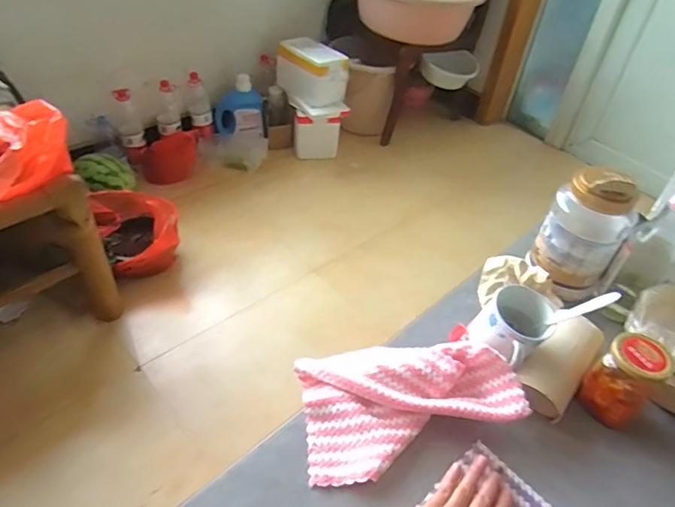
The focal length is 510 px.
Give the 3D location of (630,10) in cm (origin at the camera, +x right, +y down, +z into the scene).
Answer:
(101.4, -83.9, 176.0)

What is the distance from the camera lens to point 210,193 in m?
1.754

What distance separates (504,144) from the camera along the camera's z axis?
7.214ft

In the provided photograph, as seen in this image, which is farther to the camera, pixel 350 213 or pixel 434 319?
pixel 350 213

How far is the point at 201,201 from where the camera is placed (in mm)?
1733

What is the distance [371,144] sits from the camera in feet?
6.904

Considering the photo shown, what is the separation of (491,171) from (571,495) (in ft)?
5.483

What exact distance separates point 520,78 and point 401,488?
77.27 inches

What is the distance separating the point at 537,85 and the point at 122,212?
5.474 feet

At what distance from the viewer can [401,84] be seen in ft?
6.500

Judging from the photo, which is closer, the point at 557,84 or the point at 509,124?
the point at 557,84

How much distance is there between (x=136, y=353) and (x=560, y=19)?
1897 millimetres

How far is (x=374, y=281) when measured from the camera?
157.1 centimetres

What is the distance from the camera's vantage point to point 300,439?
22.48 inches

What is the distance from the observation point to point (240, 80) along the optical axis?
1.887 m

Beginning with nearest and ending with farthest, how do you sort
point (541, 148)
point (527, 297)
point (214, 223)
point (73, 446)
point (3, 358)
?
point (527, 297) → point (73, 446) → point (3, 358) → point (214, 223) → point (541, 148)

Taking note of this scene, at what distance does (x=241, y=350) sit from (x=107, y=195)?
594 mm

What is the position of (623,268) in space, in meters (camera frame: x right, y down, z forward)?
(0.397, 0.020, 0.705)

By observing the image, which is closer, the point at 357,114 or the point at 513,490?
the point at 513,490

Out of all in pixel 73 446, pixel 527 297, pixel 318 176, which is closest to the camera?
pixel 527 297

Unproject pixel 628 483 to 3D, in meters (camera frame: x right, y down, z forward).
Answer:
(0.324, 0.256, 0.568)

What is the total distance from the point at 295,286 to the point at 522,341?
3.262 feet

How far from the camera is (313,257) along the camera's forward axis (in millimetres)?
1633
